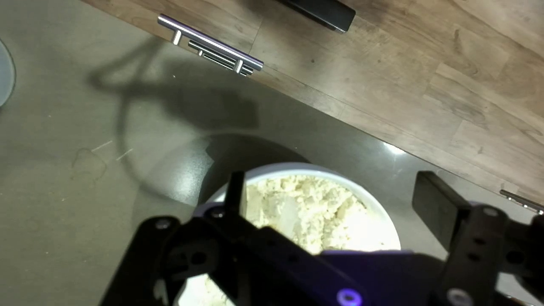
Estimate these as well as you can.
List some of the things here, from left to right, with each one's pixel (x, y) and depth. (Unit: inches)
- white plate: [7, 70], 8.9 in
- white bowl: [383, 225], 9.0 in

